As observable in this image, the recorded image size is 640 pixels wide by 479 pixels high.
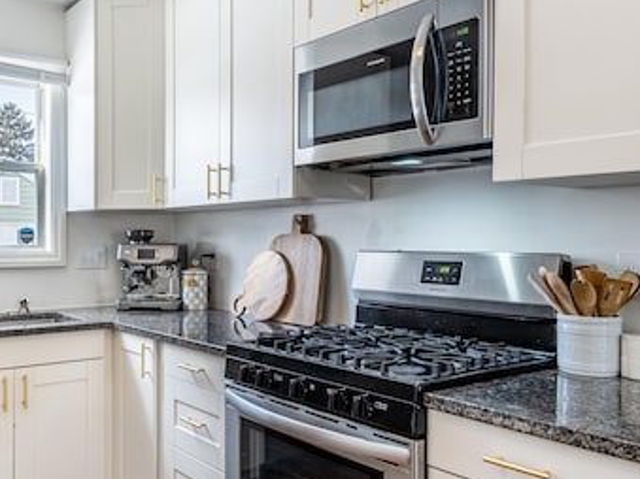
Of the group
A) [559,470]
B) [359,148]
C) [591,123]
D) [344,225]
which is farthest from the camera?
[344,225]

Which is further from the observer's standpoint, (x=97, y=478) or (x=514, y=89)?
(x=97, y=478)

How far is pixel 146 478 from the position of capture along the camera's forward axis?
2516mm

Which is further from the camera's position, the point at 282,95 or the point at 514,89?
the point at 282,95

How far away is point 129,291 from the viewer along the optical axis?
321cm

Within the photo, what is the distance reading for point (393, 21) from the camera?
1989 mm

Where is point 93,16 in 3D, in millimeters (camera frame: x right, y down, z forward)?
(-1056, -1039, 3041)

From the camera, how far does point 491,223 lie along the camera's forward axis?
2134 mm

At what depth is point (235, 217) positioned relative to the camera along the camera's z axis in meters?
3.15

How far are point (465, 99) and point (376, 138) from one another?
12.3 inches

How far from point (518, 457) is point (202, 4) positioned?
218 cm

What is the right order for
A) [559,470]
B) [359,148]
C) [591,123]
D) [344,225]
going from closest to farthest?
[559,470], [591,123], [359,148], [344,225]

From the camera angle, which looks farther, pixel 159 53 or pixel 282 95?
pixel 159 53

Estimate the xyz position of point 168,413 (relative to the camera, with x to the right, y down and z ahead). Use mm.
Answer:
(-563, 651, 2398)

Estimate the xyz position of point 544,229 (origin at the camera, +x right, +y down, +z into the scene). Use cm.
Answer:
(64, -3, 202)

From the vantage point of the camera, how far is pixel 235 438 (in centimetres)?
202

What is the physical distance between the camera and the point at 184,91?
2877 mm

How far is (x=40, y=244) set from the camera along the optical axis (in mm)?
3197

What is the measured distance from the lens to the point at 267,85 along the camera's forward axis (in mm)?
2438

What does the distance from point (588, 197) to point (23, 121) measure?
259 centimetres

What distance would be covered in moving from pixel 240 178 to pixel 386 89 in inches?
29.9

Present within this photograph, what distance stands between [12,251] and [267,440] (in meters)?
1.87

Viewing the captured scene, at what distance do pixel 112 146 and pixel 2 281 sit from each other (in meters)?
0.85
